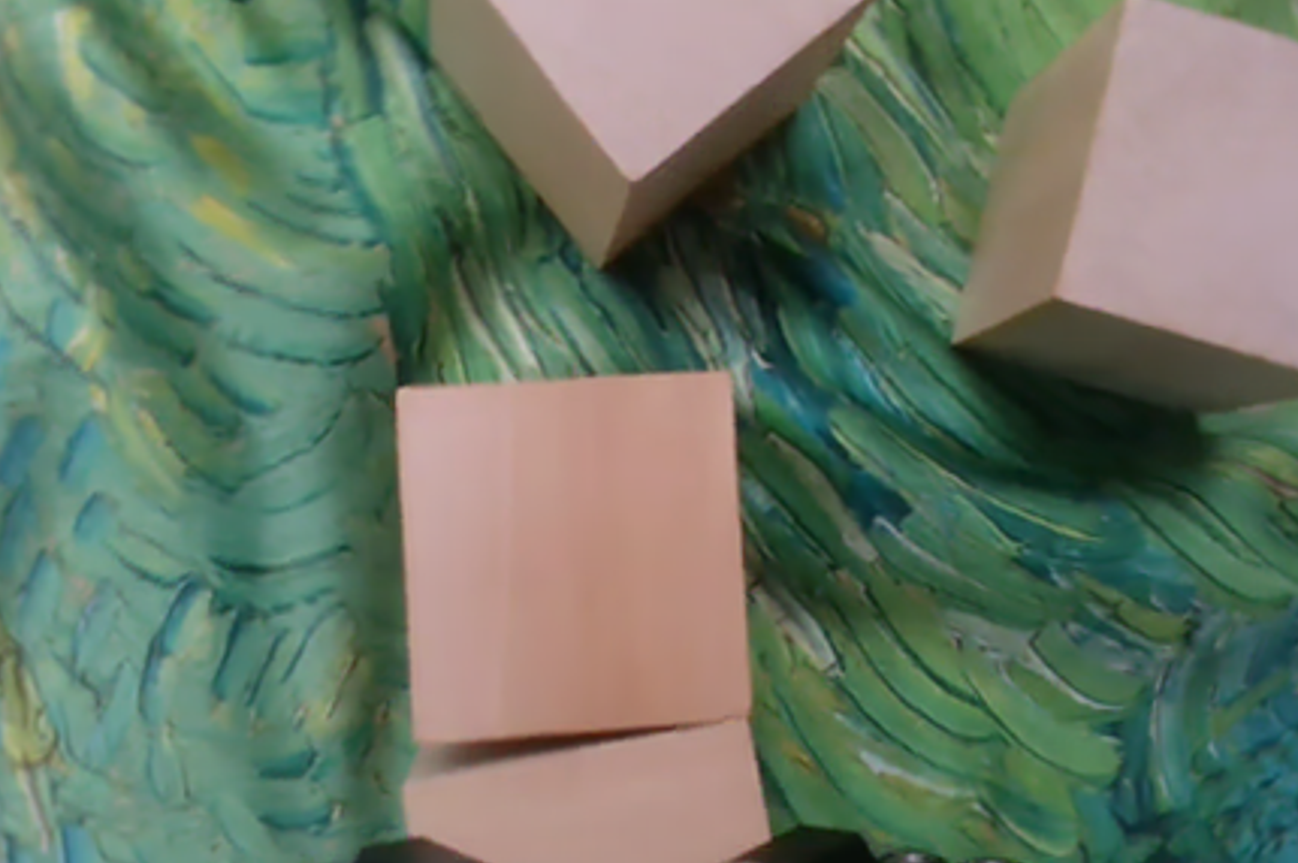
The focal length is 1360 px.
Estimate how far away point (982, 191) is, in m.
0.299
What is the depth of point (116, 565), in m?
0.278
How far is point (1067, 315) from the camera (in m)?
0.249
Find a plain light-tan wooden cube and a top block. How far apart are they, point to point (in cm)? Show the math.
Plain light-tan wooden cube: pixel (1187, 212), depth ≈ 24.3 cm
Top block: pixel (632, 49), depth ≈ 23.3 cm
Difference across the image ≈ 10.2 cm
Depth difference = 24.3 − 23.3 = 1.0 cm
Total distance = √(difference across the image² + depth difference²) = √(10.2² + 1.0²) = 10.2 cm
